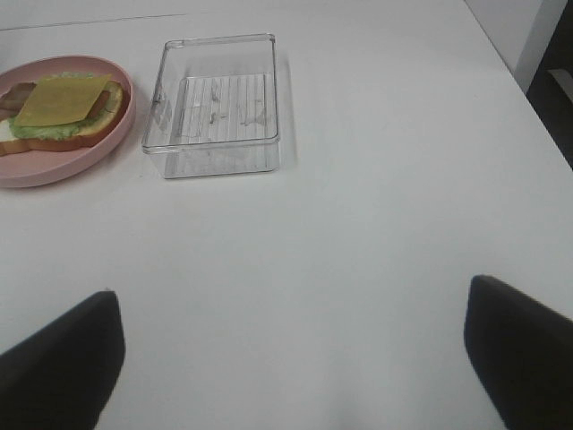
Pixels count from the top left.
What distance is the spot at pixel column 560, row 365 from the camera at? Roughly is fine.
8cm.
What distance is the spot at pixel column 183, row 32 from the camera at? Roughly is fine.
65cm.
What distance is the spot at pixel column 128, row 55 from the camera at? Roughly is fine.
62cm.
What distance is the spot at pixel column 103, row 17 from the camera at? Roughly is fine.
69cm.
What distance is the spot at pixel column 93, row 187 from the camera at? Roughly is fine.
47cm.
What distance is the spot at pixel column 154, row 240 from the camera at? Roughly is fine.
42cm.
